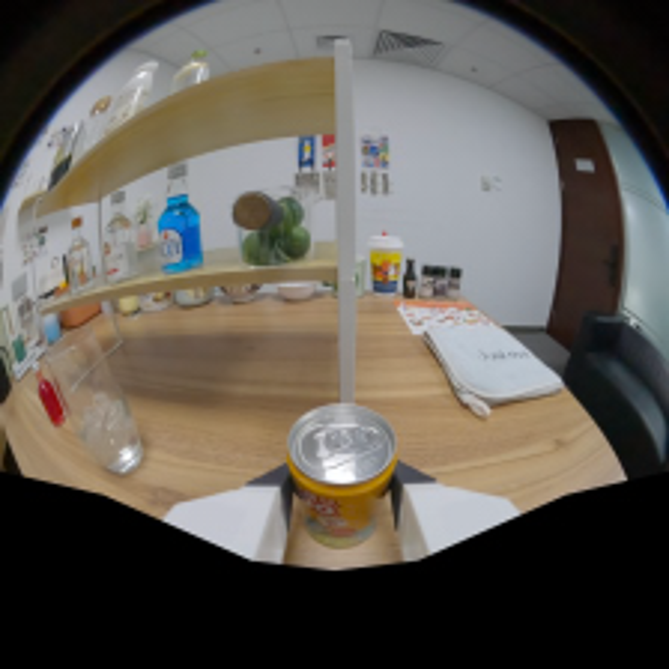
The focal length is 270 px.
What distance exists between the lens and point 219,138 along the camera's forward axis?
0.748 ft

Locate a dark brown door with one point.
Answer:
(580, 225)

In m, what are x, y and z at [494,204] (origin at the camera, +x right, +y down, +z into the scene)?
(1.367, -1.131, 1.707)

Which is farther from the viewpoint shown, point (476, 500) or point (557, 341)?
point (557, 341)

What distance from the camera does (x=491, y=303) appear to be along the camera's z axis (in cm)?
208.9

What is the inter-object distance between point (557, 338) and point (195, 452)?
3078 millimetres

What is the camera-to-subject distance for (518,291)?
6.658 feet

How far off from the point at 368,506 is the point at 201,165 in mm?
2362

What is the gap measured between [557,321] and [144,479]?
3.148m

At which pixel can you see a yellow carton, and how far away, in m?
(386, 267), 0.591 m

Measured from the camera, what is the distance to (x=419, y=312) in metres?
0.544

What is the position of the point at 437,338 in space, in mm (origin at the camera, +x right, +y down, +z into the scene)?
(157, 4, 378)

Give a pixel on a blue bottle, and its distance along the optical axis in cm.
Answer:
[180,231], 17.1 cm

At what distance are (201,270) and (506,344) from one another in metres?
0.433

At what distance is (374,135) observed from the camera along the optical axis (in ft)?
4.978

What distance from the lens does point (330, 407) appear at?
13.7 cm

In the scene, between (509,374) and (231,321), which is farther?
(231,321)

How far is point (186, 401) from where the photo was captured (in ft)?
0.909

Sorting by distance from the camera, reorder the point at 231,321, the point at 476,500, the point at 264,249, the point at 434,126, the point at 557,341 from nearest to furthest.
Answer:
the point at 476,500 < the point at 264,249 < the point at 231,321 < the point at 434,126 < the point at 557,341

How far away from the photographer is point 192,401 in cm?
27.8
